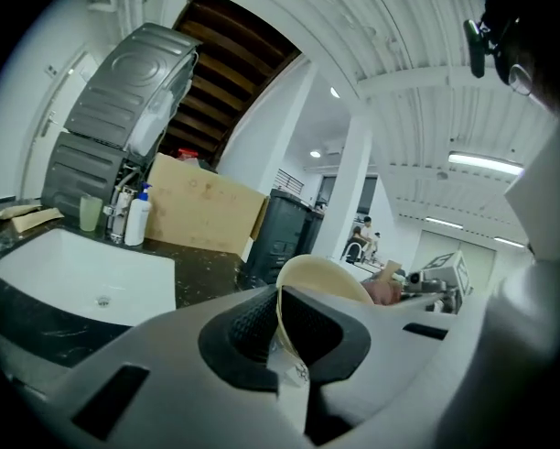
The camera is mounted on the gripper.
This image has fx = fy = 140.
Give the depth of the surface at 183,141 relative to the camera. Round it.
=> roughly 178 centimetres
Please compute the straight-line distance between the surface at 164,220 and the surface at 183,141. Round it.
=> roughly 221 centimetres
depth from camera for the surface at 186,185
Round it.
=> roughly 47 centimetres
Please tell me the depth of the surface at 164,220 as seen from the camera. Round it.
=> roughly 45 centimetres
